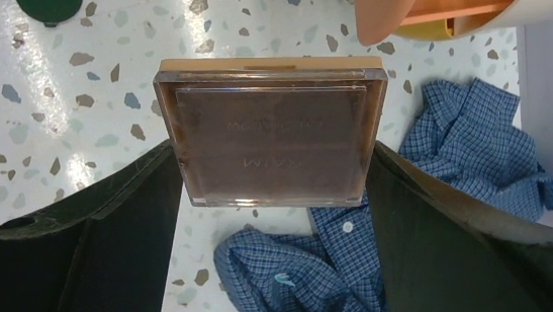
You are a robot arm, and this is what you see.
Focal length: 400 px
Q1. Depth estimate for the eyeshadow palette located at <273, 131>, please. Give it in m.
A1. 0.124 meters

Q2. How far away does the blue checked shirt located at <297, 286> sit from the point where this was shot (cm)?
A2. 45.5 centimeters

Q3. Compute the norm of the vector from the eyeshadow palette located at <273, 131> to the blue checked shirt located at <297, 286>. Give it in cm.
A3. 38.9 centimeters

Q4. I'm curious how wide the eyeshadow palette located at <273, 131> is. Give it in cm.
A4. 6.5 centimeters

